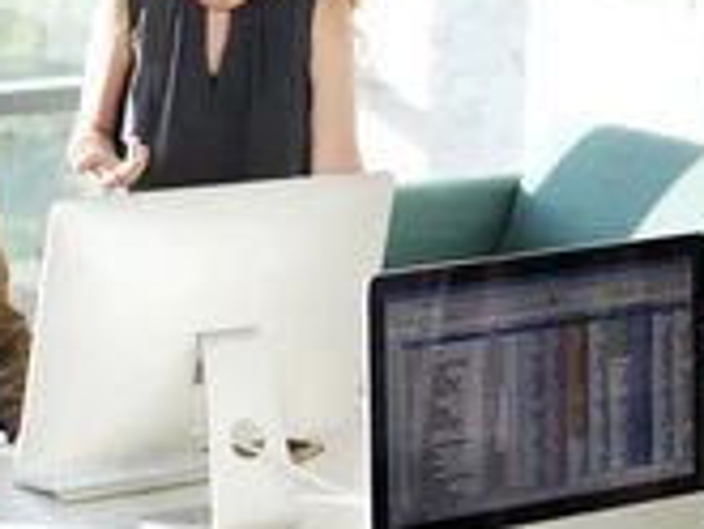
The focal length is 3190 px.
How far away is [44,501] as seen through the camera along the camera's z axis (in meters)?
4.20

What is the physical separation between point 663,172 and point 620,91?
1.95 ft

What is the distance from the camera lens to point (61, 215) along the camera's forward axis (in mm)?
3892

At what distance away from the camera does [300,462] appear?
173 inches

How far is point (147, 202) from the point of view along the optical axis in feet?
13.0

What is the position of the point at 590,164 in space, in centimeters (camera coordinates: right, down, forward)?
(51, -22, 697)

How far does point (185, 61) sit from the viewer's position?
5657 millimetres

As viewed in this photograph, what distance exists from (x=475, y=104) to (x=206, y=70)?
208cm

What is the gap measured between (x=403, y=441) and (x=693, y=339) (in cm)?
46

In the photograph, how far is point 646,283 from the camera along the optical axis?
3793mm

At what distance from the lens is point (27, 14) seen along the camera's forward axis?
7.26 m

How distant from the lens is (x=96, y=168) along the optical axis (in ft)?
18.5

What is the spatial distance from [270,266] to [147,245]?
0.65 feet

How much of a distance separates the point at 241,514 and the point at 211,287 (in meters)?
0.29

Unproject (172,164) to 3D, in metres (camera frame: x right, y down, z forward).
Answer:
(-0.32, -0.18, 5.71)

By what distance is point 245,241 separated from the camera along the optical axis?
13.3 ft

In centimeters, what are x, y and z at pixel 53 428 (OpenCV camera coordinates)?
(-38, 21, 403)
